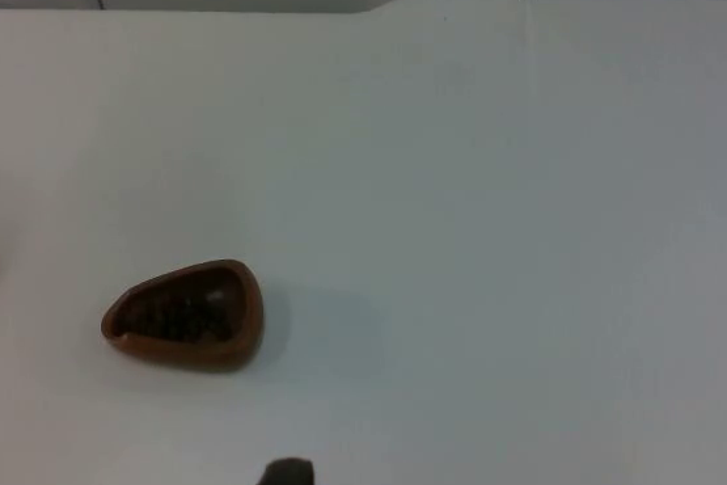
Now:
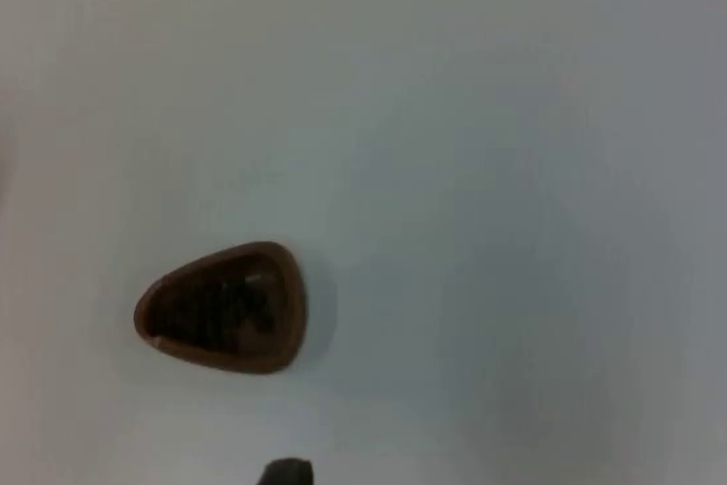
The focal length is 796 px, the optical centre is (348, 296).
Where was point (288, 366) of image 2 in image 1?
[245, 366]
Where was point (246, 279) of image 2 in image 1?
[208, 298]
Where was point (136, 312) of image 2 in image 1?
[104, 319]
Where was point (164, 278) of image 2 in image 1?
[133, 290]
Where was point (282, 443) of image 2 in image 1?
[236, 431]
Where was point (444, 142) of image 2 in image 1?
[386, 204]
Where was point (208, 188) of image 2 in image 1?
[178, 236]
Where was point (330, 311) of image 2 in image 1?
[285, 325]
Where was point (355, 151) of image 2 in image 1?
[309, 210]
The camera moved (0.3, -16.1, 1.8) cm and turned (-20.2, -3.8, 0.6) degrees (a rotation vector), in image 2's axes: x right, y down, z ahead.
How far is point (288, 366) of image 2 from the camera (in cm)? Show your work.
Match in image 1: (245, 366)
Lens distortion: small
Corrected for the turn = (245, 366) rotated by (20.2, 3.8, -0.6) degrees = (296, 81)
Parallax in y = 81 − 366 = -285 px
Pixels from centre = 81 − 296 = -215 px
Depth = (focal length × move down − pixels from centre × move ahead) / parallax = (796 × (-16.1) − (-215) × 1.8) / (-285) = (-12815.6 − (-387)) / (-285) = -12428.6 / (-285) = 43.6 cm
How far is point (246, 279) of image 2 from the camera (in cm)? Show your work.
Match in image 1: (208, 298)
Lens distortion: small
Corrected for the turn = (208, 298) rotated by (20.2, 3.8, -0.6) degrees = (254, 8)
Parallax in y = 8 − 279 = -271 px
Pixels from centre = 8 − 296 = -288 px
Depth = (focal length × move down − pixels from centre × move ahead) / parallax = (796 × (-16.1) − (-288) × 1.8) / (-271) = (-12815.6 − (-518.4)) / (-271) = -12297.2 / (-271) = 45.4 cm
